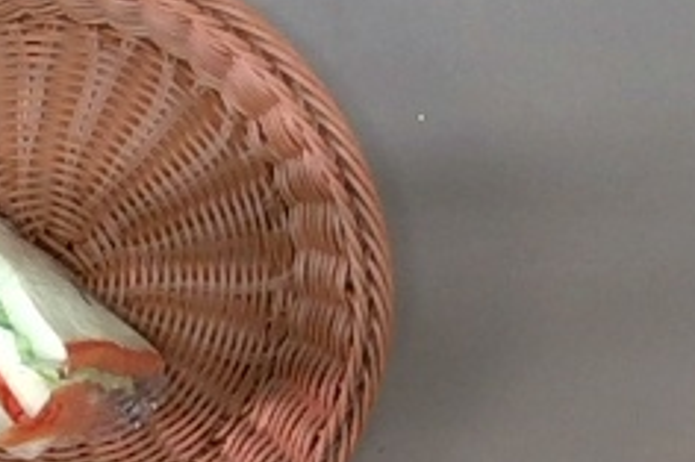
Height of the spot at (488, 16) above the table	0 cm
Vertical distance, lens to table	50 cm
